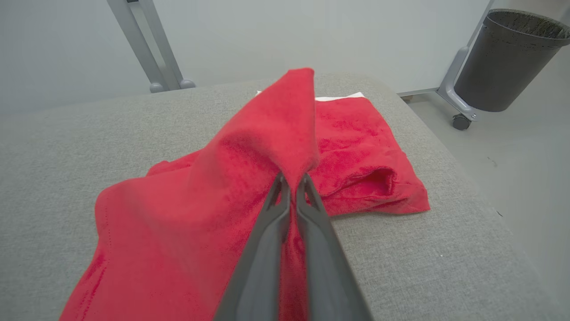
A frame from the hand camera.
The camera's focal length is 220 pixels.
The camera sees point column 71, row 128 at a depth of 307 millimeters.
The actual distance between point column 128, row 129 and point column 116, row 191 is close to 142 millimeters.
Of point column 63, row 272 and point column 231, row 96, the more remote from the camera is point column 231, row 96.
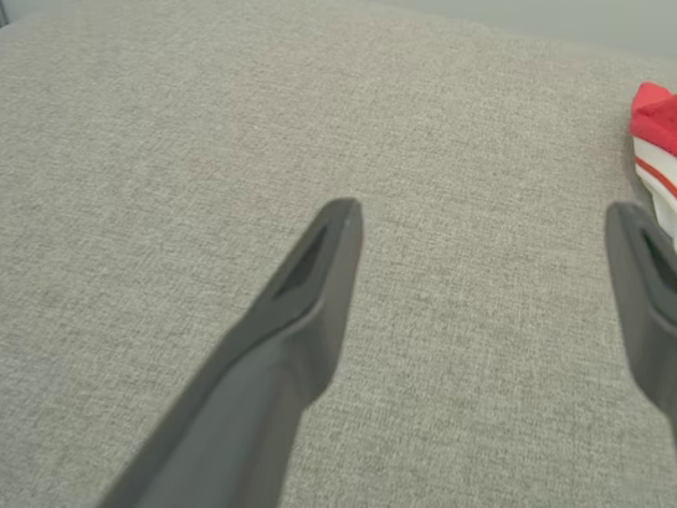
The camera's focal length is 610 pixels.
The camera sees point column 586, row 419 at a depth of 196 millimeters.
The actual distance between point column 80, row 465 and point column 121, row 404 is close to 20 millimeters.
Of point column 449, row 153 and point column 124, row 408, the more remote from the camera is point column 449, row 153.
